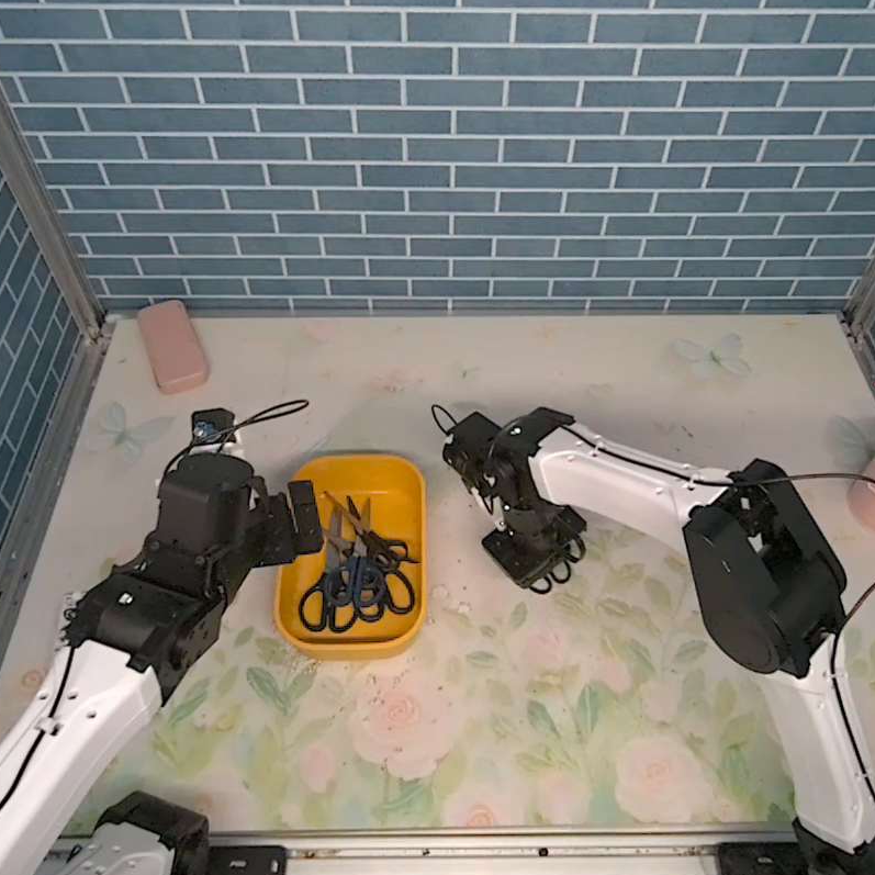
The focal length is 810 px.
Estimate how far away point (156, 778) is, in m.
0.83
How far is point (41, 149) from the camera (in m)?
1.05
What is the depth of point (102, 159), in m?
1.07
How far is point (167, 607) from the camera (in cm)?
55.2
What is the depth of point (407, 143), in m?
1.05
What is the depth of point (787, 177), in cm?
108.9
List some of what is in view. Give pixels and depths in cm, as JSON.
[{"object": "pink pencil case", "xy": [175, 349], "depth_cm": 116.9}]
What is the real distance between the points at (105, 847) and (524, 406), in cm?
70.1
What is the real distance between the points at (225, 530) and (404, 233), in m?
0.65
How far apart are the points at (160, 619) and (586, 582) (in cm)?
55.3
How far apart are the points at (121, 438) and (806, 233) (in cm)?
100.2
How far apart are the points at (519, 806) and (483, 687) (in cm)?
12.2
